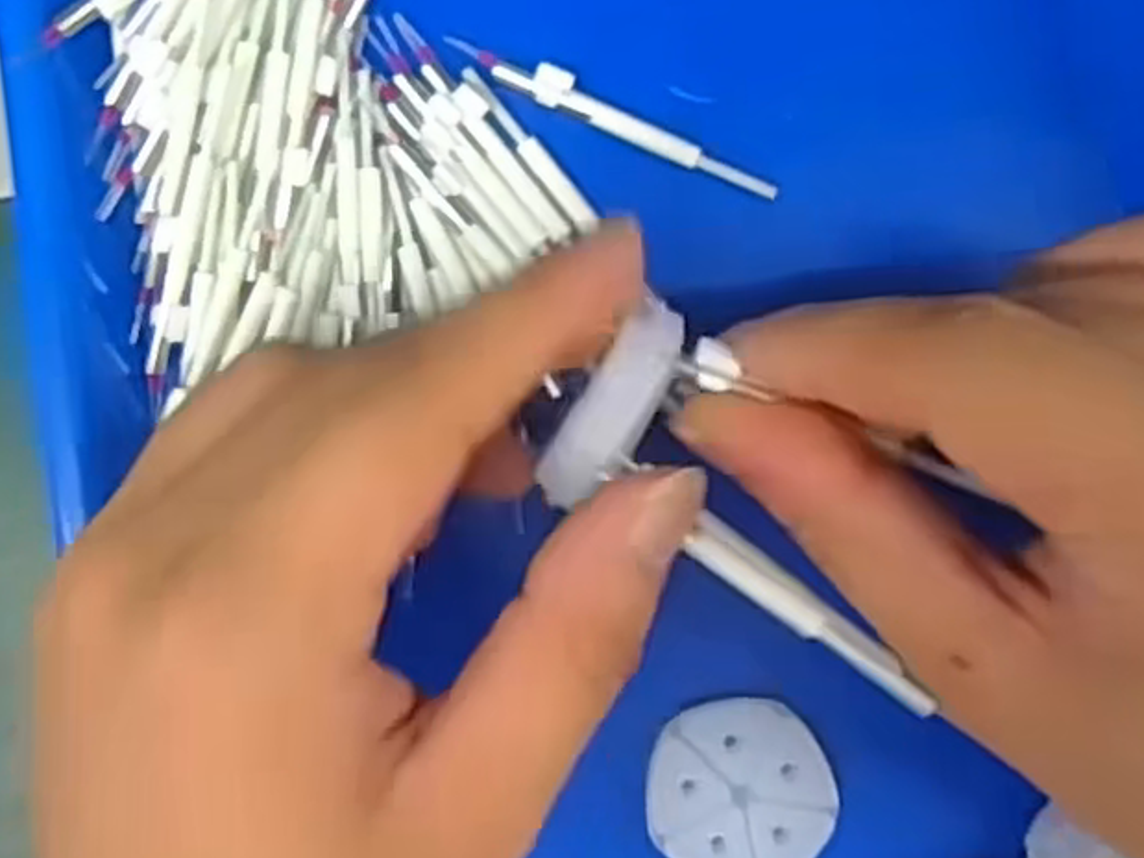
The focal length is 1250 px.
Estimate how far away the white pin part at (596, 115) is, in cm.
26.8
